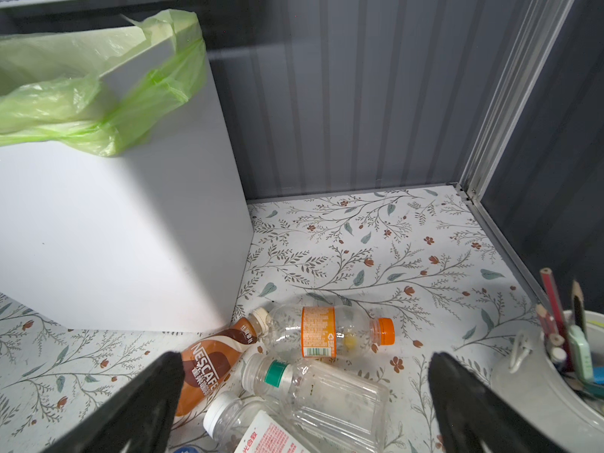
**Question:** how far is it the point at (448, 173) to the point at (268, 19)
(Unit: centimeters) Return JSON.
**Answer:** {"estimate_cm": 45}

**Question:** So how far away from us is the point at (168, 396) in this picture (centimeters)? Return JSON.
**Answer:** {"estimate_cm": 9}

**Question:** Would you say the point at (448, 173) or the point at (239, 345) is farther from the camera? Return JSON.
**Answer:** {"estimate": "point at (448, 173)"}

